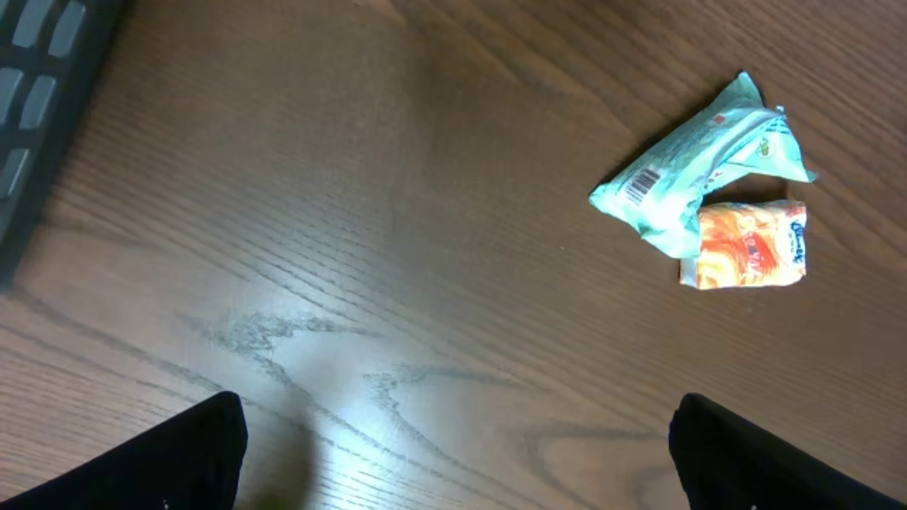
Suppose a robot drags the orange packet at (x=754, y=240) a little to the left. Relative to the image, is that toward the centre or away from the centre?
Toward the centre

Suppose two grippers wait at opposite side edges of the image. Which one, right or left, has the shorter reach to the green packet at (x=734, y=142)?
Right

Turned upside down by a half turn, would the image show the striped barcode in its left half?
Yes

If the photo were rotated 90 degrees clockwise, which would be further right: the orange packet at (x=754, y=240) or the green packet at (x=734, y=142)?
The green packet

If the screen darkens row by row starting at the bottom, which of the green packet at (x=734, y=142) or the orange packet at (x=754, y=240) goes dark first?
The orange packet

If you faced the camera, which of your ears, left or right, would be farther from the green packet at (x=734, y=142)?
Right

